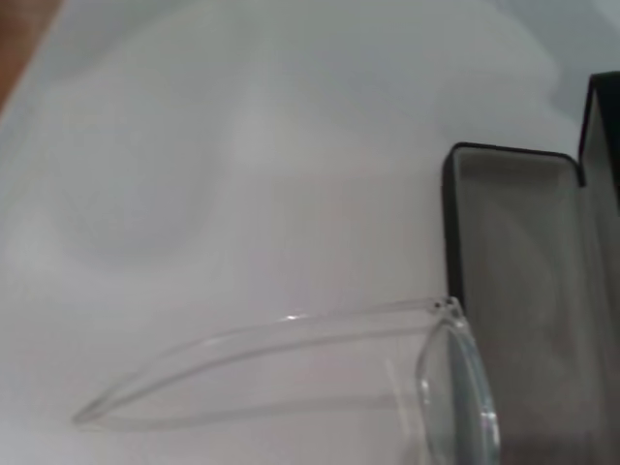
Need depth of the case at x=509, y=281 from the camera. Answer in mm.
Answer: approx. 287 millimetres
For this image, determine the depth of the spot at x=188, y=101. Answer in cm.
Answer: approx. 30.2 centimetres
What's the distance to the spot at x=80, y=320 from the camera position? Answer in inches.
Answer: approx. 9.8 inches
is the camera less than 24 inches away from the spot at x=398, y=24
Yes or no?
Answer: yes
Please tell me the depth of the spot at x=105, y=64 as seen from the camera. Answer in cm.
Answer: approx. 30.0 centimetres
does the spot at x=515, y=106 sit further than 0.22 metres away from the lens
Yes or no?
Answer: yes
